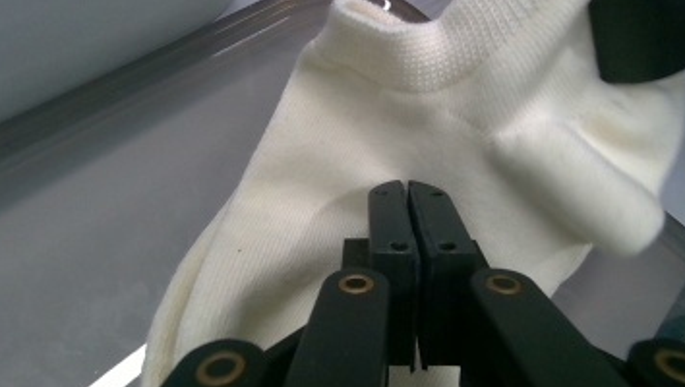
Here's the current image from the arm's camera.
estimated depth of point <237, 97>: 5.5 inches.
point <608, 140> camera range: 3.7 inches.
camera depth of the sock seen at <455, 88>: 3.5 inches.
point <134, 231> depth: 4.6 inches.
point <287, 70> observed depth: 5.8 inches.
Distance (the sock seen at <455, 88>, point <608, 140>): 1.5 inches.
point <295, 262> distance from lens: 3.8 inches.
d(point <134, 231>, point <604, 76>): 4.8 inches.
